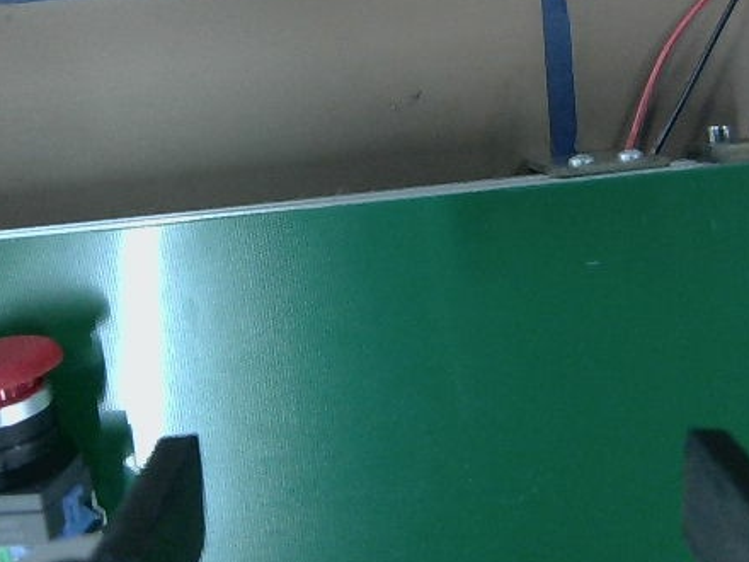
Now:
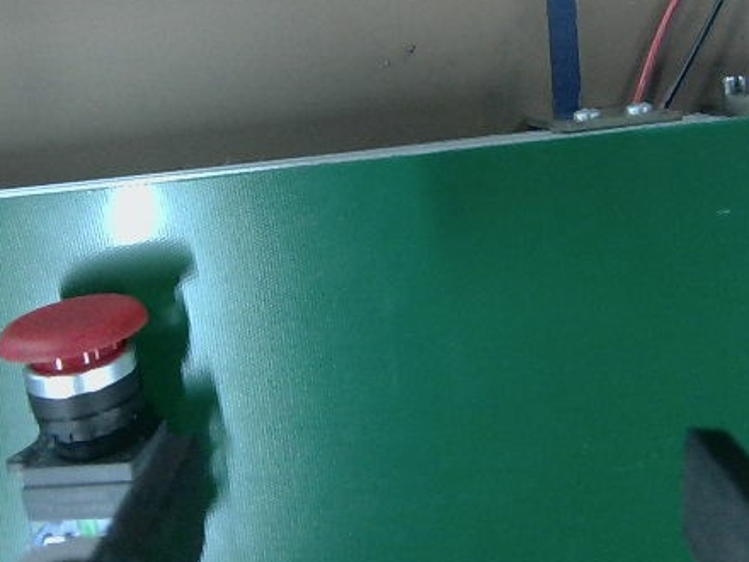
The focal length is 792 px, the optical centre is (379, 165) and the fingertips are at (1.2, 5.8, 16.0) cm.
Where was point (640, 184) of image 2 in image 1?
[632, 225]
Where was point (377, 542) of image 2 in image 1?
[369, 547]
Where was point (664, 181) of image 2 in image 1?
[654, 222]
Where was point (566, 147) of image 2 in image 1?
[562, 190]
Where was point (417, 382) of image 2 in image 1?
[421, 403]
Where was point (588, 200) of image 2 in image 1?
[583, 239]
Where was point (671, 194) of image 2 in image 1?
[661, 234]
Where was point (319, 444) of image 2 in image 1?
[316, 460]
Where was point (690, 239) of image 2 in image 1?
[681, 274]
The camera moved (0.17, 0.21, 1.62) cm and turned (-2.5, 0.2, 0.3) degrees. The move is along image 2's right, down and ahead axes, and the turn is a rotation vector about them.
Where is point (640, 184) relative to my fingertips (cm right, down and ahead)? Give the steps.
Same point in image 1: (632, 225)
Lens distortion: small, but there's too little parallax to triangulate reliably
Depth by eye ≈ 21.9 cm
Right of the camera = (x - centre x) · depth / focal length = (640 - 379) · 21.9 / 792 = 7.2 cm
Down from the camera = (y - centre y) · depth / focal length = (184 - 165) · 21.9 / 792 = 0.5 cm
Offset = (right, down, depth) - fingertips = (7.2, 0.5, 21.9) - (1.2, 5.8, 16.0) = (6.0, -5.3, 5.9) cm
Between the fingers? no
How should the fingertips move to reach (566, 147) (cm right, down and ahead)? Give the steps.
Same point in image 1: (562, 190)
Lens distortion: small
Corrected for the turn = (562, 190) rotated by (2.5, -0.2, -0.3) degrees = (559, 154)
Parallax in x = 559 - 566 = -7 px, too small to triangulate
Depth by eye ≈ 21.9 cm
Right of the camera = (x - centre x) · depth / focal length = (566 - 379) · 21.9 / 792 = 5.2 cm
Down from the camera = (y - centre y) · depth / focal length = (147 - 165) · 21.9 / 792 = -0.5 cm
Offset = (right, down, depth) - fingertips = (5.2, -0.5, 21.9) - (1.2, 5.8, 16.0) = (4.0, -6.3, 5.9) cm
Between the fingers? no
